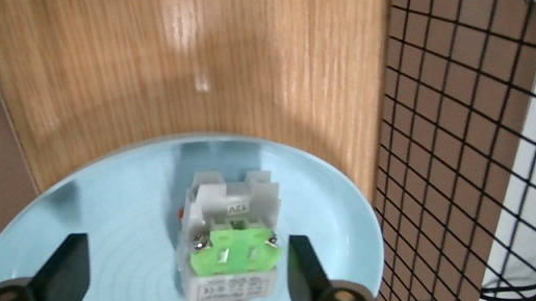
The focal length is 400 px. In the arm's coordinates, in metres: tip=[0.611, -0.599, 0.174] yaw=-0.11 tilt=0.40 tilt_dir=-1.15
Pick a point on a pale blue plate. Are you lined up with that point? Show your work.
Pale blue plate: at (123, 200)
Spot straight below the gripper: (188, 263)
Offset right in the image ≈ -0.023 m
Offset up in the image ≈ 0.023 m
Image right, in the arm's axes = (cos(yaw), sin(yaw)) = (cos(-0.11), sin(-0.11)) = (0.994, -0.110)
Image up, in the arm's axes = (-sin(yaw), cos(yaw)) = (0.110, 0.994)
Move = offset right · image right + offset up · image up = -0.023 · (0.994, -0.110) + 0.023 · (0.110, 0.994) = (-0.020, 0.025) m
Goal = tip + move = (0.611, -0.599) + (-0.020, 0.025) = (0.591, -0.574) m
Length of the move = √((-0.020)² + 0.025²) = 0.032 m
Lined up (within 0.02 m)? 0.032 ≥ 0.02, so no
